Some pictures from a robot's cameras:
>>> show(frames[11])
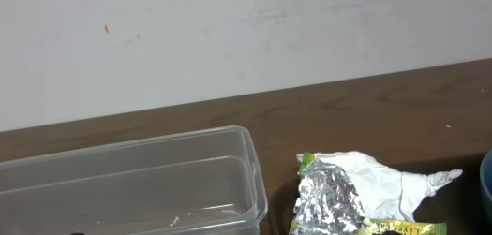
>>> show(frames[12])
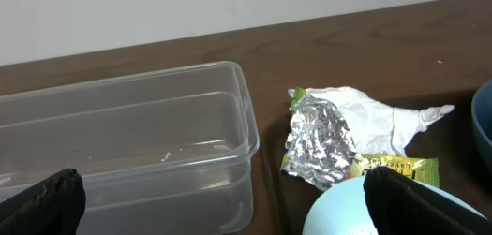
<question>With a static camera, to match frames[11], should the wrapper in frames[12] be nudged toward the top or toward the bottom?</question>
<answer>toward the bottom</answer>
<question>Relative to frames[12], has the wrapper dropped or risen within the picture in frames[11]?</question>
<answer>dropped</answer>
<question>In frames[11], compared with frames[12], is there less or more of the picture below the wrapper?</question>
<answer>less</answer>
